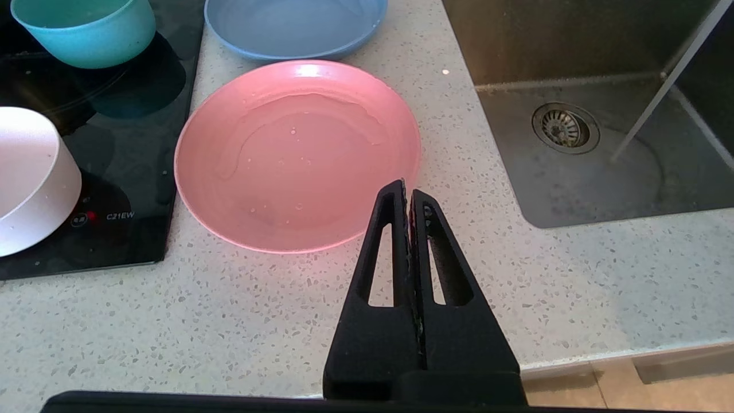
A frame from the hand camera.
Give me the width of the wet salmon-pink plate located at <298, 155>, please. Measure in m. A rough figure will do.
0.19 m
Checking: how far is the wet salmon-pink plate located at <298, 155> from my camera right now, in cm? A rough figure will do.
33 cm
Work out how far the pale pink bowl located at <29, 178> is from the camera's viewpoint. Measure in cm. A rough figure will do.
31 cm
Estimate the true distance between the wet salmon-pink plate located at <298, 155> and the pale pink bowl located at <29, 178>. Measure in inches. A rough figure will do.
9 in
